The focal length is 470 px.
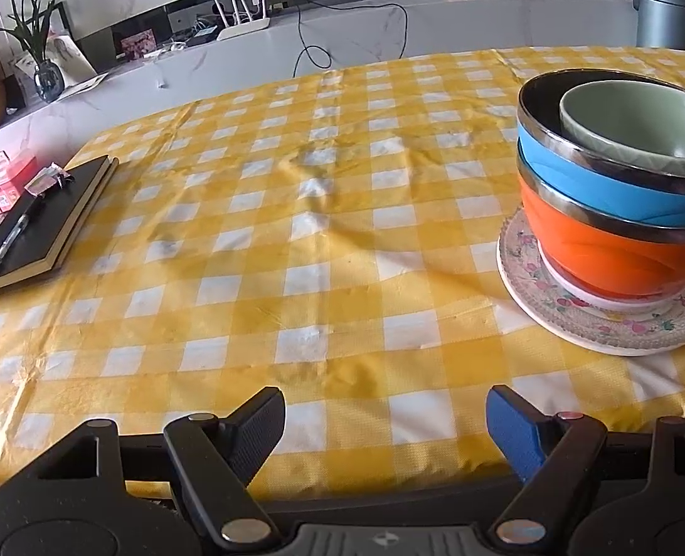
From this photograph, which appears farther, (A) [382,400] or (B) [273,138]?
(B) [273,138]

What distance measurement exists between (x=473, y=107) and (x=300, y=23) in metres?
1.239

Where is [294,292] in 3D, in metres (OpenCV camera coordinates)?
(-0.031, 0.009, 0.300)

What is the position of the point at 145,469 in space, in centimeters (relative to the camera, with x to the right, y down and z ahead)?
(-4.4, 4.1, 9.0)

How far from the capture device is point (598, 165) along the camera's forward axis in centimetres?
15.9

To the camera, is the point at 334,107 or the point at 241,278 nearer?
the point at 241,278

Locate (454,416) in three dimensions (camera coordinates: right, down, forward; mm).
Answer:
(53, 67, 214)

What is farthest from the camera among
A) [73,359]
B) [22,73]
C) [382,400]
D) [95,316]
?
[22,73]

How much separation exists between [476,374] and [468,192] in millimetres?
166

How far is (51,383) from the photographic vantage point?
0.921ft

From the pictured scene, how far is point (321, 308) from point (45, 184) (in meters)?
0.432

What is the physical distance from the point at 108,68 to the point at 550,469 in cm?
221.5

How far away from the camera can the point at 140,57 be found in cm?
164.9

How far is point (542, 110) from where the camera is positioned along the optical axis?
0.646ft

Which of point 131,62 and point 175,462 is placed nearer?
point 175,462

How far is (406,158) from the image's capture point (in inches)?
15.71

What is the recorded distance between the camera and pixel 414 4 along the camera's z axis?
55.12 inches

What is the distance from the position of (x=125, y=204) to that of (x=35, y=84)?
1.822m

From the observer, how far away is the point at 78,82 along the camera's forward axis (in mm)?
1639

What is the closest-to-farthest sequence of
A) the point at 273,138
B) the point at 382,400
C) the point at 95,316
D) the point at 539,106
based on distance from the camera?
the point at 539,106 < the point at 382,400 < the point at 95,316 < the point at 273,138

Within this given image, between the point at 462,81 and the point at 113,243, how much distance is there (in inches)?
16.81

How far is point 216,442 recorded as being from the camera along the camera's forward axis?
0.100m

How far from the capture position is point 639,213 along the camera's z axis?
0.158 metres
